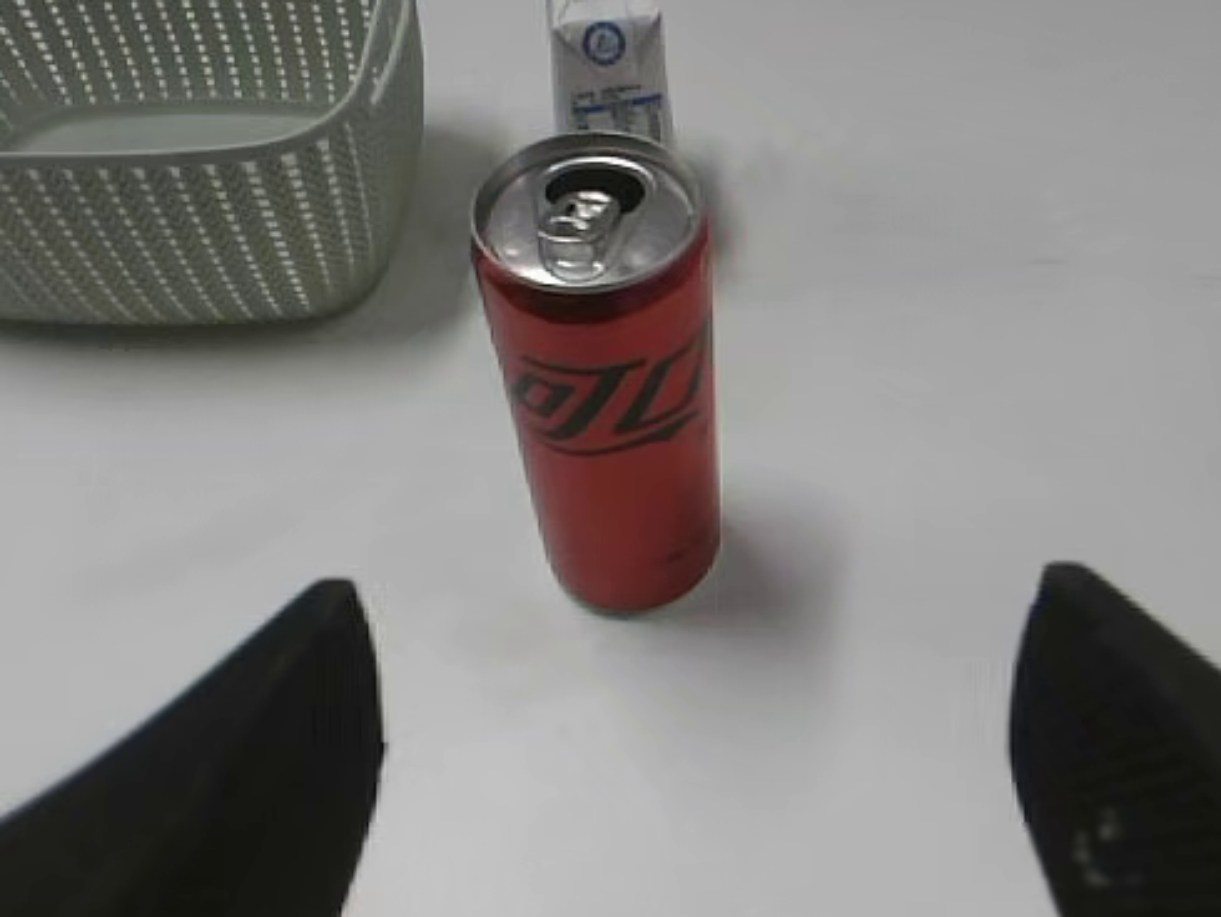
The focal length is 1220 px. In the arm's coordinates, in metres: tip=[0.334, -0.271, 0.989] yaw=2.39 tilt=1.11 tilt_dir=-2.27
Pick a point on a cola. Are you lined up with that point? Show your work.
Cola: at (601, 380)
Spot straight below the gripper: below the picture
Error right in the picture ≈ -0.030 m
Error up in the picture ≈ 0.126 m
Picture right, in the arm's axes = (cos(yaw), sin(yaw)) = (cos(2.39), sin(2.39)) = (-0.731, 0.683)
Picture up, in the arm's axes = (-sin(yaw), cos(yaw)) = (-0.683, -0.731)
Move = error right × picture right + error up × picture up = -0.030 × (-0.731, 0.683) + 0.126 × (-0.683, -0.731) = (-0.064, -0.113) m
Target = tip + move = (0.334, -0.271) + (-0.064, -0.113) = (0.270, -0.384) m
Distance to move = √((-0.064)² + (-0.113)²) = 0.130 m
Lined up (within 0.02 m)? 0.130 ≥ 0.02, so no
